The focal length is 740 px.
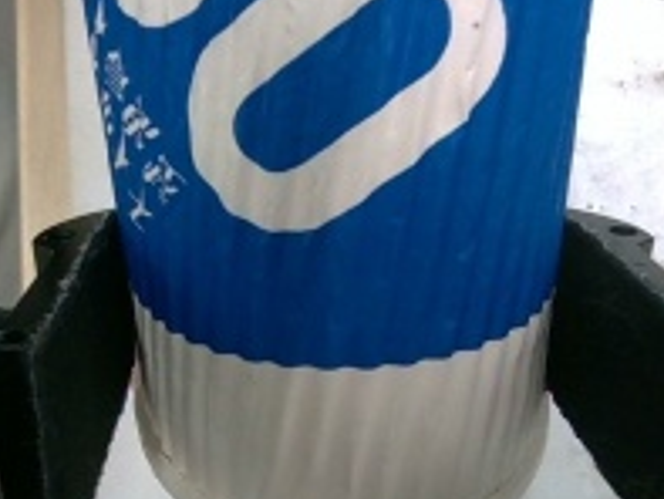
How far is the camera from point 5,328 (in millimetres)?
76

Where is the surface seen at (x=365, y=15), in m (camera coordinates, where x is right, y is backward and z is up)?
(0.003, -0.074, 0.023)

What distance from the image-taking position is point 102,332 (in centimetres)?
9.3

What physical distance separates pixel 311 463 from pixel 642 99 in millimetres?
229

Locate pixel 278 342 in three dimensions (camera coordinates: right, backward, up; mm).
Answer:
(-6, -85, -11)

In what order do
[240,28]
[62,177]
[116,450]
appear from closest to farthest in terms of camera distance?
[240,28] < [116,450] < [62,177]

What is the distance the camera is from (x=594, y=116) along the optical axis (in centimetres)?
26.5

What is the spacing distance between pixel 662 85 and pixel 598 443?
0.216 m

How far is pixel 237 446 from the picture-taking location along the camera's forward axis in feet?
0.298

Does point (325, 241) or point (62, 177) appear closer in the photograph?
point (325, 241)

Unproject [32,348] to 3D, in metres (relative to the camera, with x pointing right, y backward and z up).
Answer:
(-0.031, -0.073, -0.010)

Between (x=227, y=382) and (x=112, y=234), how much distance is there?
0.027 meters

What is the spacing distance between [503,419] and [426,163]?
38 mm

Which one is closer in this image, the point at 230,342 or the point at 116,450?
the point at 230,342

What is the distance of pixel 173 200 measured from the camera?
0.084m

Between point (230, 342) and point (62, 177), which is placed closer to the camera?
point (230, 342)

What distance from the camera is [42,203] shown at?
21.8 cm

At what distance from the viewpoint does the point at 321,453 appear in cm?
8.9

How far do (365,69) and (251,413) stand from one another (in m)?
0.042

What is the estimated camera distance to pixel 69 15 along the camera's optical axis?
24.9 centimetres

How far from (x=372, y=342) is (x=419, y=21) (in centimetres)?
3.5

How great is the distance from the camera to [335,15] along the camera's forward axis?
0.074m

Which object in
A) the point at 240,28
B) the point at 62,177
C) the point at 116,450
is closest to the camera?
the point at 240,28
